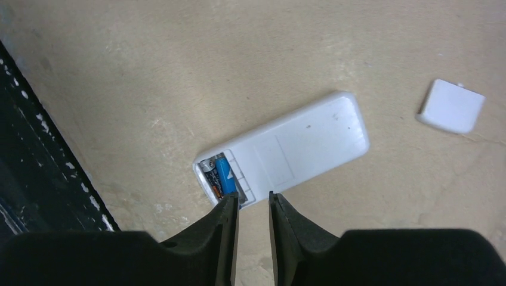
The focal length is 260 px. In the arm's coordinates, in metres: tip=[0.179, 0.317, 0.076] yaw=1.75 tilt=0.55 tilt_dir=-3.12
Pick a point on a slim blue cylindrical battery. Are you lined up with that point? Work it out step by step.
Slim blue cylindrical battery: pixel (222, 164)
Where the gripper would land: (248, 164)
Error right in the picture ≈ -0.020 m
Error up in the picture ≈ 0.000 m
Picture right, in the arm's axes = (cos(yaw), sin(yaw)) = (cos(1.75), sin(1.75)) = (-0.178, 0.984)
Picture up, in the arm's axes = (-sin(yaw), cos(yaw)) = (-0.984, -0.178)
Move = error right * picture right + error up * picture up = -0.020 * (-0.178, 0.984) + 0.000 * (-0.984, -0.178) = (0.004, -0.020) m
Target = tip + move = (0.179, 0.317) + (0.004, -0.020) = (0.183, 0.297) m
Length of the move = sqrt(0.004^2 + (-0.020)^2) = 0.02040 m
Lined up (within 0.02 m)? 0.02040 >= 0.02, so no
